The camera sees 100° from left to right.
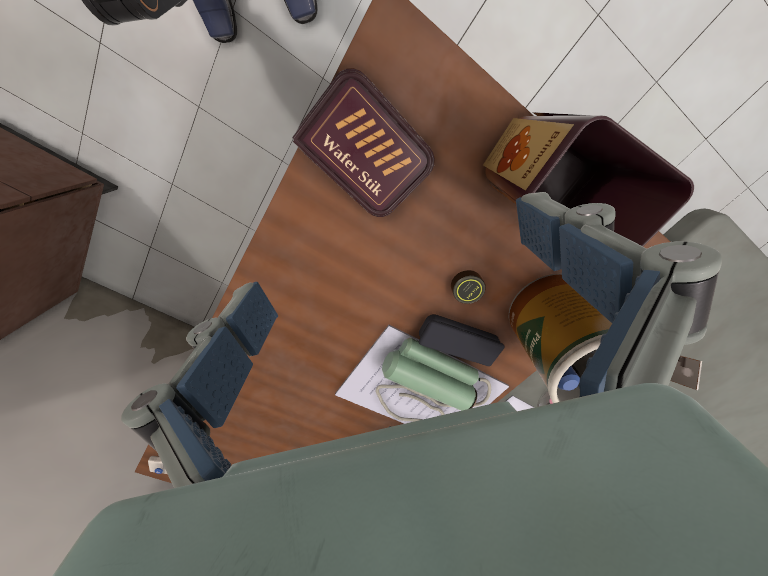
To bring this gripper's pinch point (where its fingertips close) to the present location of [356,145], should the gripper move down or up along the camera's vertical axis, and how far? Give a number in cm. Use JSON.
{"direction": "up", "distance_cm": 17.4}

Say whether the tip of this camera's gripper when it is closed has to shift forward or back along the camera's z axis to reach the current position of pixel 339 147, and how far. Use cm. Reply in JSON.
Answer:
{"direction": "forward", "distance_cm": 25.2}

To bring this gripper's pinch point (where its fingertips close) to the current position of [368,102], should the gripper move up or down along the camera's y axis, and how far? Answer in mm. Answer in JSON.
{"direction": "up", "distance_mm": 216}

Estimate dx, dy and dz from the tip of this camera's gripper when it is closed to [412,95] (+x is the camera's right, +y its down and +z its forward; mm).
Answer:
(35, -232, 239)

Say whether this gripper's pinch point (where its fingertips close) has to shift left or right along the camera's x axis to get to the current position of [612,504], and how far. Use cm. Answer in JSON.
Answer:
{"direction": "right", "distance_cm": 2.2}

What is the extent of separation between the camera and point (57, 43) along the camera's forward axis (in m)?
0.979

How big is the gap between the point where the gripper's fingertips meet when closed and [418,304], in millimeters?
404

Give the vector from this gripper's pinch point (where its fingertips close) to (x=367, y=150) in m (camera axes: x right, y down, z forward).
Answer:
(-0.023, -0.168, 0.254)

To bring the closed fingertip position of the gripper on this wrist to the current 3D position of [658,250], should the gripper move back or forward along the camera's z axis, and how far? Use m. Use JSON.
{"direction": "back", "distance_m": 0.081}

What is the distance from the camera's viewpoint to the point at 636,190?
14.46 inches

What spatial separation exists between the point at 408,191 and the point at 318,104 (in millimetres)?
156

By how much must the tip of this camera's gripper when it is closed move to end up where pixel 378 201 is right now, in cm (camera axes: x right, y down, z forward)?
(-0.9, -11.0, 28.8)

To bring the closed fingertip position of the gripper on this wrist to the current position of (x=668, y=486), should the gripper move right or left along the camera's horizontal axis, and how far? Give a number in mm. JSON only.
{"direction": "right", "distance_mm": 27}

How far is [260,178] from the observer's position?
118.5 cm

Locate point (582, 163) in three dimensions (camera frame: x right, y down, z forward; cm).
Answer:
(27.9, -17.5, 44.9)

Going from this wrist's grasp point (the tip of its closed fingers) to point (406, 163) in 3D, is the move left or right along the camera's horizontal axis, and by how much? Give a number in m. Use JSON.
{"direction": "right", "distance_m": 0.029}

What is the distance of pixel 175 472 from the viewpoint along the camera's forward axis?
3.44 inches

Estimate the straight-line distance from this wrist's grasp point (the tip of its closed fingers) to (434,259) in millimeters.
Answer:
365

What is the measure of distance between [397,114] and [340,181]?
0.112 m

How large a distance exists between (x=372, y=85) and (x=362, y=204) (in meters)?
0.145
